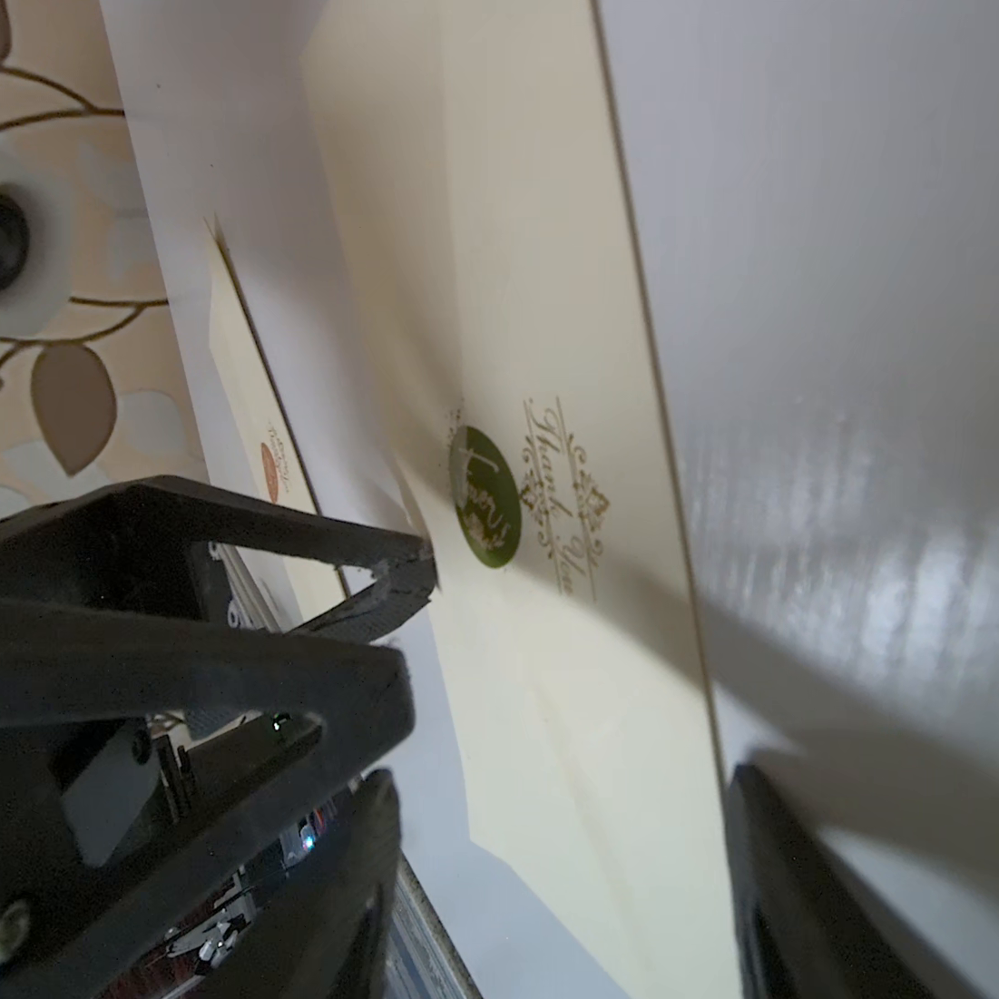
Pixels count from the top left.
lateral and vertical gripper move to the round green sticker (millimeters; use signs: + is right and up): [-18, 21]
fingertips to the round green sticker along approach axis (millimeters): 61
